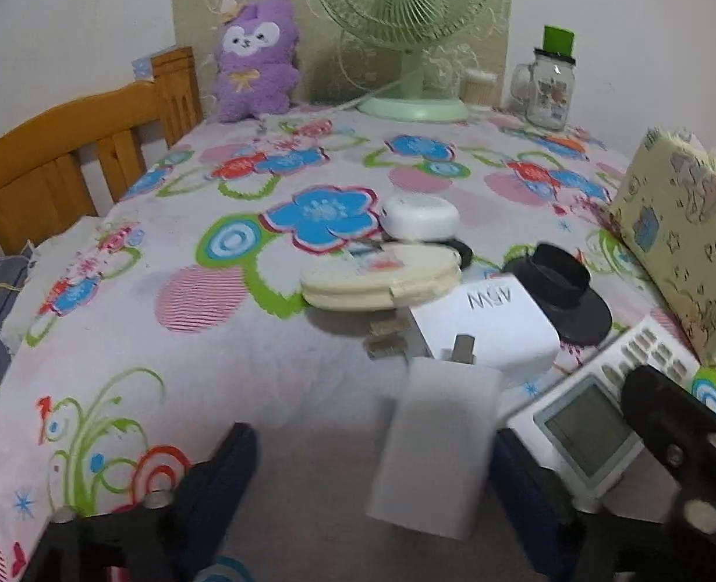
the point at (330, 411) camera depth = 5.2 in
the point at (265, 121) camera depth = 18.4 in
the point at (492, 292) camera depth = 5.7 in
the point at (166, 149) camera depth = 23.0 in
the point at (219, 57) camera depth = 17.7 in
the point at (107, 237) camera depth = 9.6 in
